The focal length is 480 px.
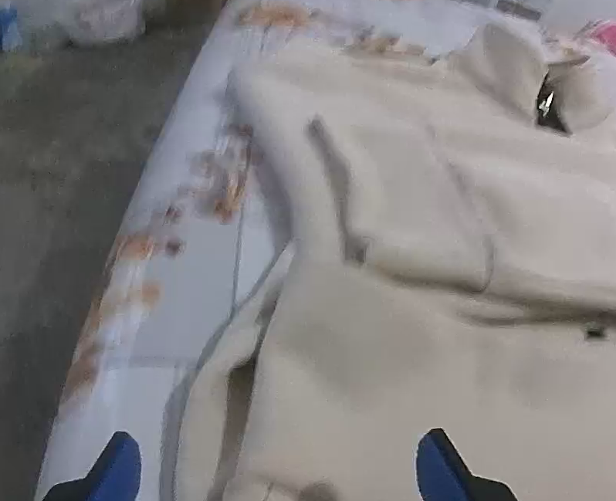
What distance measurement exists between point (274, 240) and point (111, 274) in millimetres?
80

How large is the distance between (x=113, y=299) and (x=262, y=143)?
115 mm

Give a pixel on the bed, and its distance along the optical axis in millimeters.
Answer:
(200,306), 195 millimeters

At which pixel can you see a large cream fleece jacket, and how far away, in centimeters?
(492,290), 20.5 centimeters

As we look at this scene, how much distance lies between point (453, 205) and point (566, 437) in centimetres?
12.4

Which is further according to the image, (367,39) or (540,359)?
(367,39)

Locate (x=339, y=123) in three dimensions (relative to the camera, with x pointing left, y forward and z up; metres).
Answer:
(-0.018, 0.261, 0.072)

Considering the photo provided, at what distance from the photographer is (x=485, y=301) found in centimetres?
20.6

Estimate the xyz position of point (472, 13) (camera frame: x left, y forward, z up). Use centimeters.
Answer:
(-23.5, 58.9, 34.4)

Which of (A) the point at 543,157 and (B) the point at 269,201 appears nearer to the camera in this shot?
(B) the point at 269,201

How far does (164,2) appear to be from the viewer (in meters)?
1.523

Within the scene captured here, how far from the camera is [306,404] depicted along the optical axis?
5.98 inches

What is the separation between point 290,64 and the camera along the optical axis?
30.0 centimetres

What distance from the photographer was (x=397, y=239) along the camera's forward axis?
20.9 cm

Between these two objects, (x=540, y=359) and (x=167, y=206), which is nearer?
(x=540, y=359)

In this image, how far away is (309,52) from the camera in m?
0.316

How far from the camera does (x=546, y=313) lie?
0.213 meters

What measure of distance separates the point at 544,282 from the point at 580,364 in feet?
0.147

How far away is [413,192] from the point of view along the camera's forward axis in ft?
0.770
